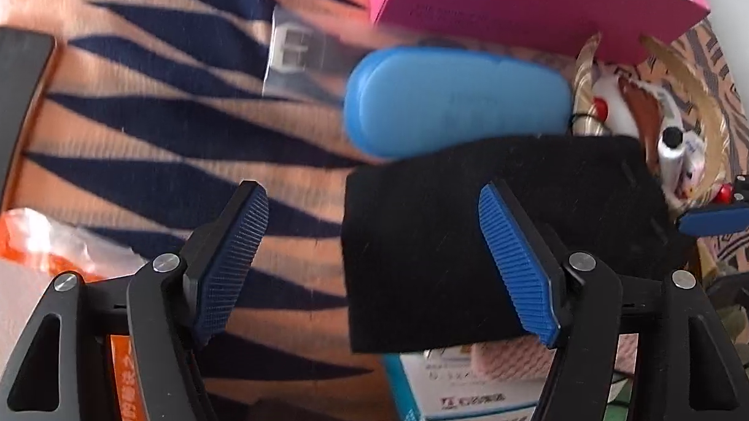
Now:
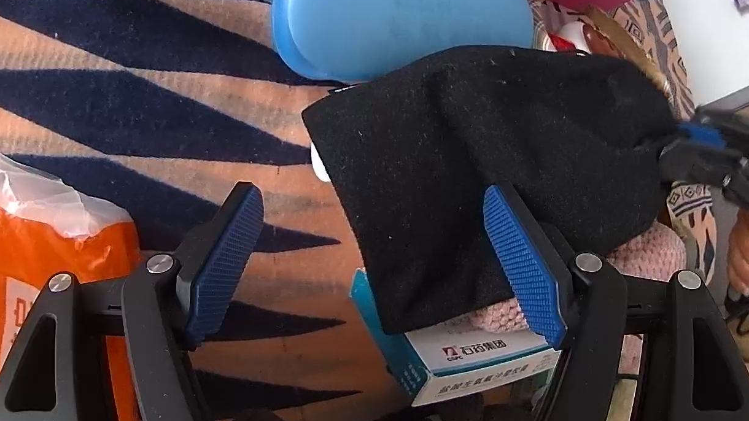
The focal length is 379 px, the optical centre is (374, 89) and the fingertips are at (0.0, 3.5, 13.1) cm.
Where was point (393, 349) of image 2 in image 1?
[401, 396]
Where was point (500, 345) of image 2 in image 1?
[499, 398]
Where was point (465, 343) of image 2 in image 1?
[464, 395]
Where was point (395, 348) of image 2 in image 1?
[402, 396]
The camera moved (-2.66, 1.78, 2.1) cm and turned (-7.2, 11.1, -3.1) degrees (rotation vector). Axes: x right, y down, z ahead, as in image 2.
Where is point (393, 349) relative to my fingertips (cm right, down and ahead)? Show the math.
In image 1: (401, 396)
Lens distortion: noticeable, but triangulation still works here
Corrected for the turn = (401, 396) rotated by (7.2, -11.1, 3.1) degrees = (314, 325)
Disparity in x = 314 - 393 = -79 px
Pixels from centre = 314 - 374 = -60 px
Depth = (focal length * move right - pixels from centre * move ahead) / disparity = (379 * (-2.66) - (-60) * 2.1) / (-79) = (-1008.14 - (-126)) / (-79) = -882.14 / (-79) = 11.2 cm
Right of the camera ~ 0.7 cm
Down from the camera ~ 9.3 cm
Offset = (right, down, depth) - fingertips = (0.7, 9.3, 11.2) - (0.0, 3.5, 13.1) = (0.7, 5.8, -1.9) cm
Between the fingers? no
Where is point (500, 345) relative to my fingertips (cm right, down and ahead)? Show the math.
In image 1: (499, 398)
Lens distortion: noticeable, but triangulation still works here
Corrected for the turn = (499, 398) rotated by (7.2, -11.1, 3.1) degrees = (401, 320)
Disparity in x = 401 - 500 = -99 px
Pixels from centre = 401 - 374 = 27 px
Depth = (focal length * move right - pixels from centre * move ahead) / disparity = (379 * (-2.66) - 27 * 2.1) / (-99) = (-1008.14 - 56.7) / (-99) = -1064.84 / (-99) = 10.8 cm
Right of the camera ~ 4.5 cm
Down from the camera ~ 9.2 cm
Offset = (right, down, depth) - fingertips = (4.5, 9.2, 10.8) - (0.0, 3.5, 13.1) = (4.5, 5.7, -2.3) cm
Between the fingers? no
